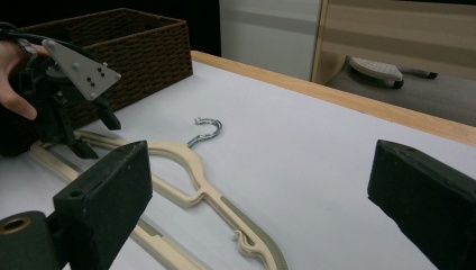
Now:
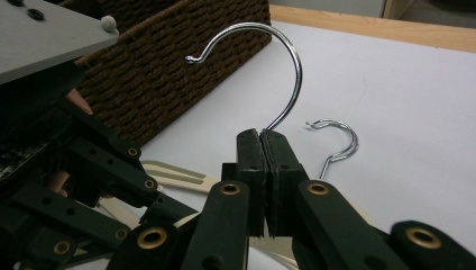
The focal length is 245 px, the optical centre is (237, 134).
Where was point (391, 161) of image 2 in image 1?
[232, 141]
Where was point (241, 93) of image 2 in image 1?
[160, 103]
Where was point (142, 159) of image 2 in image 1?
[76, 135]
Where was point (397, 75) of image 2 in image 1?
[258, 100]
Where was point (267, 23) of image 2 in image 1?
[188, 61]
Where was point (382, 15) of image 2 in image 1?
[310, 78]
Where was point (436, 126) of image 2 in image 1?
[264, 126]
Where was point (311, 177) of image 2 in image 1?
[184, 147]
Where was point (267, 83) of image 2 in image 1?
[179, 98]
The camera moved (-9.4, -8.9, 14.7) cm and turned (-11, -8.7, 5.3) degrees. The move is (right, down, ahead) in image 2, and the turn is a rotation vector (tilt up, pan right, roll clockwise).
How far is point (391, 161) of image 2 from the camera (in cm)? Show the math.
In image 1: (232, 141)
Lens distortion: small
Without the rotation = (232, 141) rotated by (11, 8.7, -5.3) degrees = (268, 92)
Parallax in x = 268 - 391 = -123 px
Pixels from centre = 268 - 237 = 31 px
Depth = (focal length × move right - pixels from centre × move ahead) / parallax = (245 × (-9.4) - 31 × 14.7) / (-123) = (-2303 - 455.7) / (-123) = -2758.7 / (-123) = 22.4 cm
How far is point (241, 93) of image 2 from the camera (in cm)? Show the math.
In image 1: (160, 103)
Lens distortion: small
Without the rotation = (160, 103) rotated by (11, 8.7, -5.3) degrees = (192, 61)
Parallax in x = 192 - 241 = -49 px
Pixels from centre = 192 - 237 = -45 px
Depth = (focal length × move right - pixels from centre × move ahead) / parallax = (245 × (-9.4) - (-45) × 14.7) / (-49) = (-2303 - (-661.5)) / (-49) = -1641.5 / (-49) = 33.5 cm
